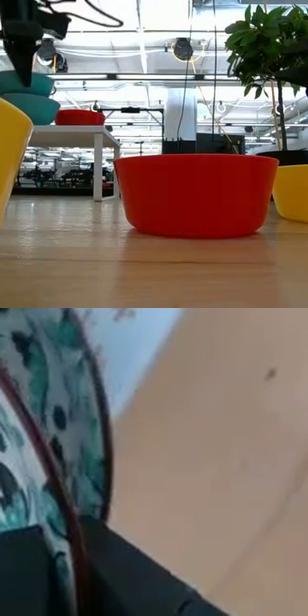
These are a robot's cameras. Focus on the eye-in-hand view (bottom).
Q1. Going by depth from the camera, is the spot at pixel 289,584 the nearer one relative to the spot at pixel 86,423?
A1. nope

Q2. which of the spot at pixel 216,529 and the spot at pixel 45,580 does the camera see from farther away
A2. spot at pixel 216,529

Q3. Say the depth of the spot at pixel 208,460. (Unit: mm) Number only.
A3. 312

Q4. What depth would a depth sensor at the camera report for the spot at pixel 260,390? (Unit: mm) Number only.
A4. 306

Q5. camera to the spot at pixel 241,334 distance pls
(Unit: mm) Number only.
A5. 303

